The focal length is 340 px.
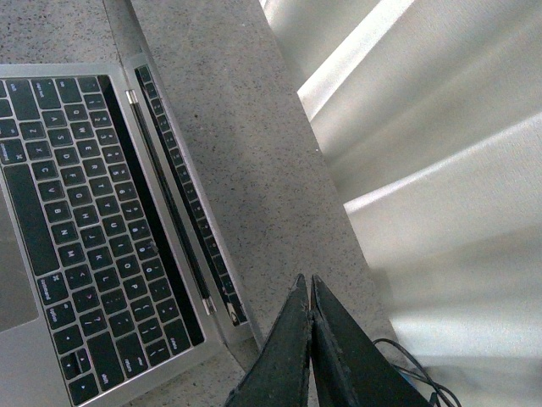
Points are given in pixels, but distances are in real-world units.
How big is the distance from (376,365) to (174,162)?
30.5 centimetres

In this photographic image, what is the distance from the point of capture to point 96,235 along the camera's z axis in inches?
10.99

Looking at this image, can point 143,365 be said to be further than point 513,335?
No

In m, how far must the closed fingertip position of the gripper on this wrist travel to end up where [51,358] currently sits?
0.232

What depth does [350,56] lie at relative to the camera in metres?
0.374

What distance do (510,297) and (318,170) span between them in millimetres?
247

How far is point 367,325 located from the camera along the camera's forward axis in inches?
15.66

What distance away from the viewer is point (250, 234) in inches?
14.22

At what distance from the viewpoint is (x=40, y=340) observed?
0.786 ft

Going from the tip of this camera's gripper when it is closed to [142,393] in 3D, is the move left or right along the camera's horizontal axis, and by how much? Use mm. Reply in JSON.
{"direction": "left", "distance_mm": 107}

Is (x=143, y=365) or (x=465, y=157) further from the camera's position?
(x=465, y=157)

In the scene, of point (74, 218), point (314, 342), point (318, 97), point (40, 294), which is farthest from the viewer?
point (318, 97)

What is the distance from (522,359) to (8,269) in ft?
1.390

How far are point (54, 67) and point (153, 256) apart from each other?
0.200 meters

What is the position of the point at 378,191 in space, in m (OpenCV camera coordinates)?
(0.127, -0.020, 0.398)

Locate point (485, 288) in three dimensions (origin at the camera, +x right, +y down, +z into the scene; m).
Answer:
(0.224, 0.084, 0.349)

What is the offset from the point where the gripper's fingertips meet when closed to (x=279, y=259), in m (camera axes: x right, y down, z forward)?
(0.000, 0.033, 0.268)

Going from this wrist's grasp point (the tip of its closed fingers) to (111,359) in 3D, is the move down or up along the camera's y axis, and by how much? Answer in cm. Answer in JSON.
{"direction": "down", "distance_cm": 9.4}

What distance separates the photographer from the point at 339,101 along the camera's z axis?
407 mm

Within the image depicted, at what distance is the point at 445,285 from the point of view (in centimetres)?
38.9

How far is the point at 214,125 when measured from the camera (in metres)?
0.384

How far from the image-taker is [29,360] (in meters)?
0.233

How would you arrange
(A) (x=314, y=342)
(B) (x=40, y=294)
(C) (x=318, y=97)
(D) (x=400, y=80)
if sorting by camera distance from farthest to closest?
(C) (x=318, y=97) → (D) (x=400, y=80) → (B) (x=40, y=294) → (A) (x=314, y=342)

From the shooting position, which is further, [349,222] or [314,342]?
[349,222]

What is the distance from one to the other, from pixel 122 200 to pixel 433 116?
1.082 ft

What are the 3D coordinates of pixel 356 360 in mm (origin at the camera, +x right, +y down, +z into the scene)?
(17, 30, 65)

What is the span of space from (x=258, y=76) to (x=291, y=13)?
110 millimetres
